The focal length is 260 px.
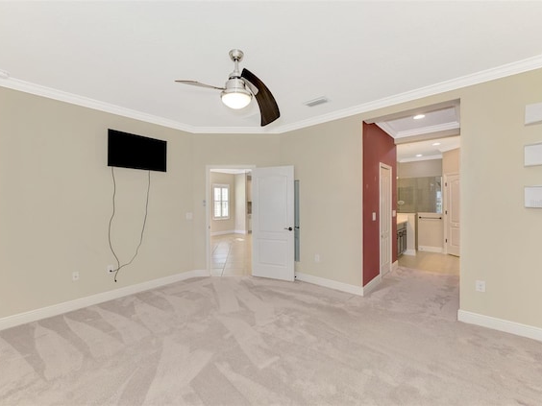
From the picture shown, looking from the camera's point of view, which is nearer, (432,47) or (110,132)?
(432,47)

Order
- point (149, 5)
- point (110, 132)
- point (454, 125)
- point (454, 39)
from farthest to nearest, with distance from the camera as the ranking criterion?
point (454, 125), point (110, 132), point (454, 39), point (149, 5)

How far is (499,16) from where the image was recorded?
2.12 metres

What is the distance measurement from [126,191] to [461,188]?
4526 mm

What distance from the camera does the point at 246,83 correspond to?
7.20 feet

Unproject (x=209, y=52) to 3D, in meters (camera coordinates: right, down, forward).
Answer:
(-0.57, -1.39, 2.39)

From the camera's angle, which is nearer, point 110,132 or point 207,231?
point 110,132

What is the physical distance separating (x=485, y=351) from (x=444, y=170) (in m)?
5.65

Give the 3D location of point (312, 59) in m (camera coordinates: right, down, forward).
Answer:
(0.40, -1.41, 2.59)

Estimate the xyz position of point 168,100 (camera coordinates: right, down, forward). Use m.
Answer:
(-1.43, -1.43, 3.55)

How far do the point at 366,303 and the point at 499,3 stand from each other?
10.9 feet

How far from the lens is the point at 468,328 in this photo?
3.00 m

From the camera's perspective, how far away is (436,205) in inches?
295

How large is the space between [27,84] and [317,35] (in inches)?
131

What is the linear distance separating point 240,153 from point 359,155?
2.14 m

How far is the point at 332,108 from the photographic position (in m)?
4.02

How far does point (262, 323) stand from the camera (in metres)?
3.00

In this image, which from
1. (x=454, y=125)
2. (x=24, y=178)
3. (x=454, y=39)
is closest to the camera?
(x=454, y=39)

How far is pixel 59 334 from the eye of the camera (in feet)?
8.74

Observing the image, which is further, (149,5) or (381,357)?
(381,357)

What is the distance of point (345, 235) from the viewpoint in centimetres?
419

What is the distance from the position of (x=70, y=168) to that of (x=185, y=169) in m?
1.81

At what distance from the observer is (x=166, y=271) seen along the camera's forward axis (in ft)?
14.6
